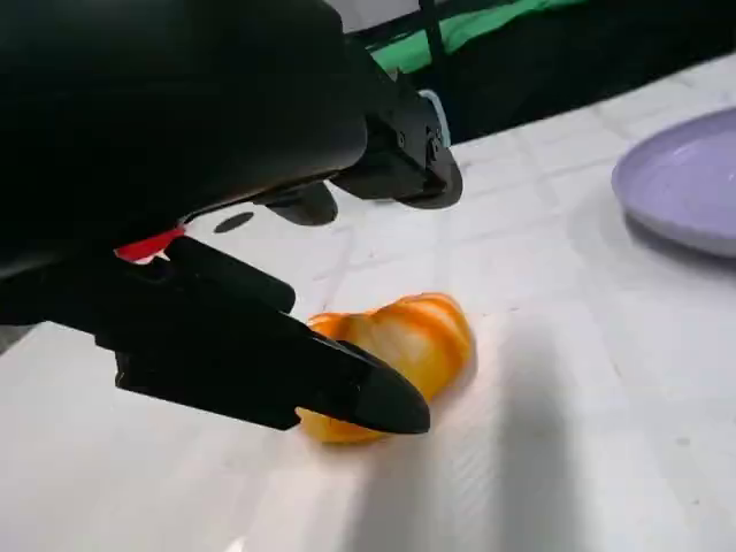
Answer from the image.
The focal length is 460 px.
Input: Which is the closer of the two, the spot at pixel (645, 27) or the spot at pixel (584, 483)? Reply in plain English.
Output: It looks like the spot at pixel (584, 483) is nearer.
Input: Please tell me the depth of the spot at pixel (592, 510) as seen from the camera. I need it in inches. Reply in plain English.
Output: Around 6.4 inches.
Input: Check whether the distance from the camera to the spot at pixel (596, 396) exceeds 10 inches. Write 1 for yes and 0 for no.
Output: 0
Input: Based on this photo, what's the distance between the spot at pixel (645, 27) and the spot at pixel (592, 510) in inches? Reply in plain English.
Output: It's about 31.4 inches.
Input: Estimate, in the real 3D scene, the distance from the spot at pixel (612, 122) to the spot at pixel (211, 503). I need it in inches. Reply in plain English.
Output: Roughly 20.5 inches.
Input: Let me know the depth of the spot at pixel (612, 122). I need it in inches. Reply in plain English.
Output: Approximately 19.5 inches.
Input: The spot at pixel (211, 503) and the spot at pixel (152, 455): which is further from the camera? Reply in plain English.
Output: The spot at pixel (152, 455) is more distant.
